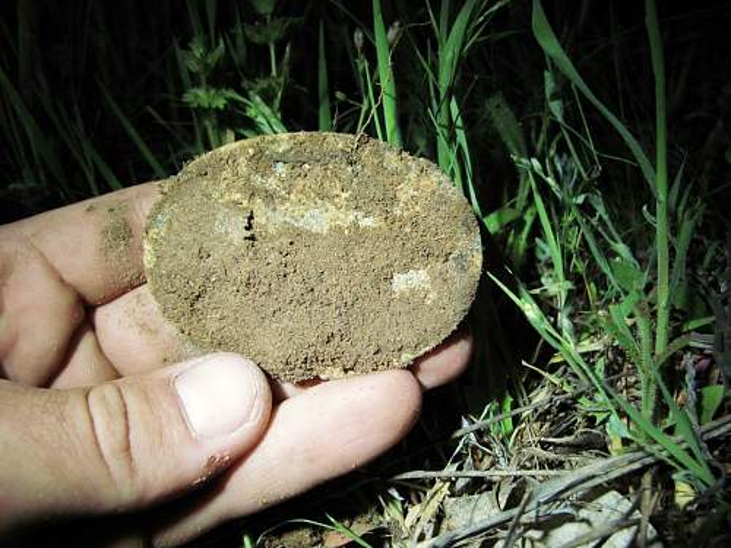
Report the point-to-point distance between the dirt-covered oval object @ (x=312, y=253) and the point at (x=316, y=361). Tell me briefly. About 2.5 centimetres, straight-line.
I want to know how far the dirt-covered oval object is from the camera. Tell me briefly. About 21.1 centimetres.
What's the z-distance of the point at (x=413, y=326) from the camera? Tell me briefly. Depth: 21.2 centimetres.
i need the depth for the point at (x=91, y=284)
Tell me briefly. Around 23.6 centimetres.
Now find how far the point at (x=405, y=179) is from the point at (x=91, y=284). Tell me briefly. Roughly 8.7 centimetres.
